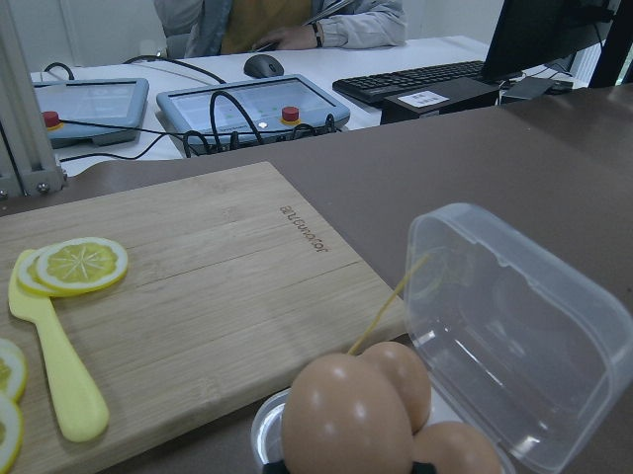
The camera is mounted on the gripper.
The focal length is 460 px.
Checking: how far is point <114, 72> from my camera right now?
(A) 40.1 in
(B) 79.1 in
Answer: (A) 40.1 in
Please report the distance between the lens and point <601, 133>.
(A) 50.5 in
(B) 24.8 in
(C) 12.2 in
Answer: (B) 24.8 in
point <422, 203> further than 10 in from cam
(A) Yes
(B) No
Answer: (A) Yes
